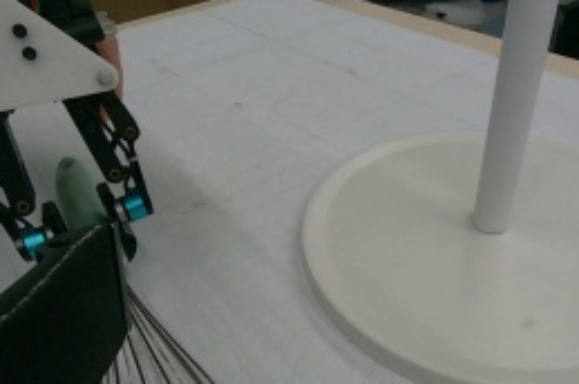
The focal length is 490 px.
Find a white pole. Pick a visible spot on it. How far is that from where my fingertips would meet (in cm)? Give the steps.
Where the fingertips would meet: pixel (342, 246), depth ≈ 11.2 cm
White pole: pixel (521, 63), depth ≈ 20.6 cm
Forward = object depth - fingertip depth = 20.6 - 11.2 = 9.4 cm
Right of the fingertips ≈ 8.4 cm
Down from the fingertips ≈ -7.3 cm
Distance = √(forward² + right² + down²) = √(9.4² + 8.4² + (-7.3)²) = 14.6 cm
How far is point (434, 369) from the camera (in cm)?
19.9
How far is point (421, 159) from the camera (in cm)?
32.2
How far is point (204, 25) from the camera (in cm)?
61.6
